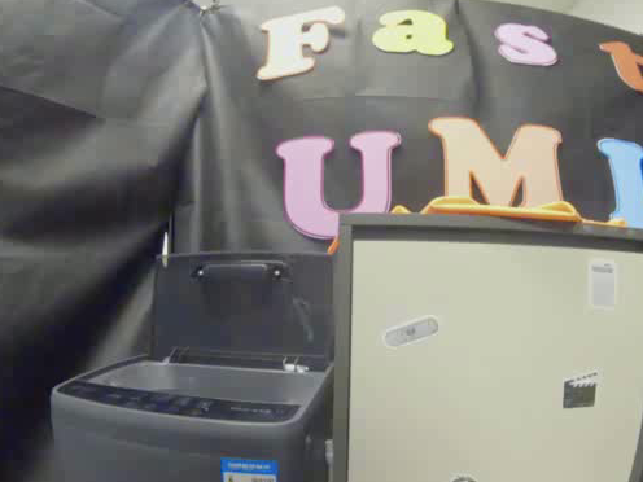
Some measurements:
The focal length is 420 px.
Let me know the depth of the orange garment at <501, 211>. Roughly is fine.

From where the picture was taken, the orange garment at <501, 211> is about 42 cm away.

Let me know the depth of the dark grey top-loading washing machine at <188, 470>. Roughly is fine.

From where the picture was taken, the dark grey top-loading washing machine at <188, 470> is about 38 cm away.

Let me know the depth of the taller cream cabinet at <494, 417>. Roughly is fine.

From where the picture was taken, the taller cream cabinet at <494, 417> is about 38 cm away.

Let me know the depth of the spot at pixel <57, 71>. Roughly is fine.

From where the picture was taken, the spot at pixel <57, 71> is about 70 cm away.

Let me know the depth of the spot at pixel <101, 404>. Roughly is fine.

From where the picture was taken, the spot at pixel <101, 404> is about 43 cm away.

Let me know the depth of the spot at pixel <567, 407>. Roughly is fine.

From where the picture was taken, the spot at pixel <567, 407> is about 37 cm away.

